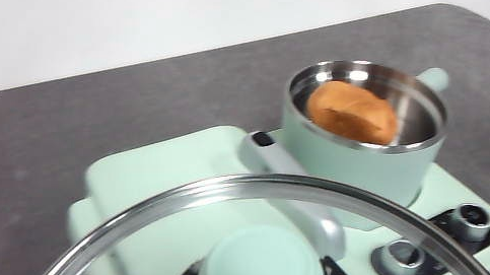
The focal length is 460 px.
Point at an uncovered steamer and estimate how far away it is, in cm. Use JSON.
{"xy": [364, 149], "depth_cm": 39.1}
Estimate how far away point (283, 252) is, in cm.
10.4
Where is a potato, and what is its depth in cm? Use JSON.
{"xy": [352, 112], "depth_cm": 44.3}
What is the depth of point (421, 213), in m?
0.451
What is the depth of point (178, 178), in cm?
42.4
